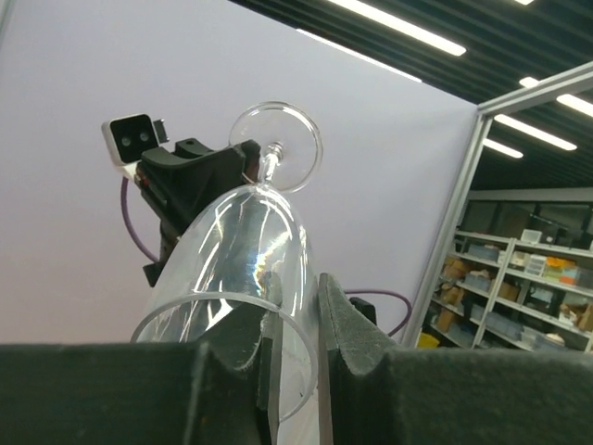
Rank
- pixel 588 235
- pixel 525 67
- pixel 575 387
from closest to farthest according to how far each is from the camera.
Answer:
1. pixel 575 387
2. pixel 525 67
3. pixel 588 235

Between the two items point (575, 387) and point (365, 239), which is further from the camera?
point (365, 239)

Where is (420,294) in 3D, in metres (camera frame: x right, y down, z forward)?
(0.285, 0.165, 0.914)

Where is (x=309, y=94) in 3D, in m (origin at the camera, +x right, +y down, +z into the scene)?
(0.029, -0.273, 0.852)

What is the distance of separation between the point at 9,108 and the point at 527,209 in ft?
17.393

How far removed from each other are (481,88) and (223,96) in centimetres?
272.1

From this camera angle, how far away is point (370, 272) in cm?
90.3

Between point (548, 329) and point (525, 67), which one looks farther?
point (548, 329)

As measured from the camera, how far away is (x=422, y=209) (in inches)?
35.67

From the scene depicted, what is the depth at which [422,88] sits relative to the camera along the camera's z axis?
88.0 centimetres

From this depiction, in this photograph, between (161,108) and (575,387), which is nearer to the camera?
(575,387)

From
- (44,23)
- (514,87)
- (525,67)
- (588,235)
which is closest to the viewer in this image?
(44,23)

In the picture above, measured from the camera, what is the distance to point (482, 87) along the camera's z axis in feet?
9.621

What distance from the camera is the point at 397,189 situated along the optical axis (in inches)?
35.21

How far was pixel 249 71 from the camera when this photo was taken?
83.4 centimetres

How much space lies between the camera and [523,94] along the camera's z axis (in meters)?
0.766

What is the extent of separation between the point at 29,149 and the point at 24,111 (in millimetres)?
74

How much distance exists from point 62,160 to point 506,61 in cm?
267.3

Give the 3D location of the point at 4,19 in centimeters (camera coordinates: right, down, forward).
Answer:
(-56.0, -39.0, 76.6)

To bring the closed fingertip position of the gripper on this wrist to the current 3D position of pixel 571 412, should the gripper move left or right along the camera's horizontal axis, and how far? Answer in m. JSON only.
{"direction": "right", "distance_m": 0.021}

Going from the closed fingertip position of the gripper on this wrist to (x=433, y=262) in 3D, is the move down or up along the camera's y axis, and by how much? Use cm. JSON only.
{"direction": "down", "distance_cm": 7.2}

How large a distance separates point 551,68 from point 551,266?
264.5cm

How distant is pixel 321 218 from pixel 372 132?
0.219 m

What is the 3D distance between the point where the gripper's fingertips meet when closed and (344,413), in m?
0.094

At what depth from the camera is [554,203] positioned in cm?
460.7

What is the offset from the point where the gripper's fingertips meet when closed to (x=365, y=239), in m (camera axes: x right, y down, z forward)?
(0.154, 0.018, 0.746)

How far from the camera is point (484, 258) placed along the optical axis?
5.014 meters
